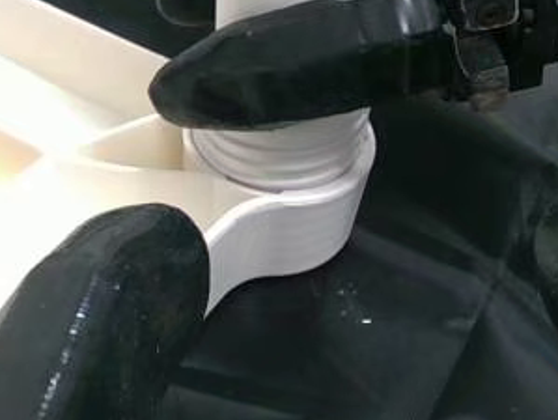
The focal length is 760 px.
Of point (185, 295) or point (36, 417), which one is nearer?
point (36, 417)

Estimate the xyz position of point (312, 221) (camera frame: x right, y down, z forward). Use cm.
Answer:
(0.9, 0.3, 20.7)

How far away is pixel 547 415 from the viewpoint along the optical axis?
0.192 m

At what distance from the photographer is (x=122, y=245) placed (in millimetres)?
82

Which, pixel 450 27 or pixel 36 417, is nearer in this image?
pixel 36 417

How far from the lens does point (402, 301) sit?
8.42 inches

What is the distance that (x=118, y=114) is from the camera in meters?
0.233

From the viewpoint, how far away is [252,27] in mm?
172

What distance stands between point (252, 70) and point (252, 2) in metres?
0.022

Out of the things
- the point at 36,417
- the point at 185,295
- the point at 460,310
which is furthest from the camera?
the point at 460,310

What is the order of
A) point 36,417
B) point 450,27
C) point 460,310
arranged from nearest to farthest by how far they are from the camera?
point 36,417 → point 450,27 → point 460,310

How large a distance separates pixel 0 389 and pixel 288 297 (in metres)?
0.152

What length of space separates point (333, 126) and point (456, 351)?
0.069 metres

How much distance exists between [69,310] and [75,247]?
13 millimetres

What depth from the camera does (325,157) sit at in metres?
0.198

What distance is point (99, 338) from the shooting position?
2.70 inches

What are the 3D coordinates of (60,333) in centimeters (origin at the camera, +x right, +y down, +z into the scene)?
(-1.9, 1.1, 6.7)

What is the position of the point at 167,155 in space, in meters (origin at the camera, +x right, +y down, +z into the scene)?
(-0.033, -0.016, 0.225)

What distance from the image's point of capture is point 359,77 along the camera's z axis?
0.166 meters

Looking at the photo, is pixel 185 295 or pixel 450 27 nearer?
pixel 185 295

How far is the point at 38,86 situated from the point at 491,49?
0.465ft

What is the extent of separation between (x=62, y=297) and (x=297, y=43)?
0.107 m

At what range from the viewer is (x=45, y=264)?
0.078m
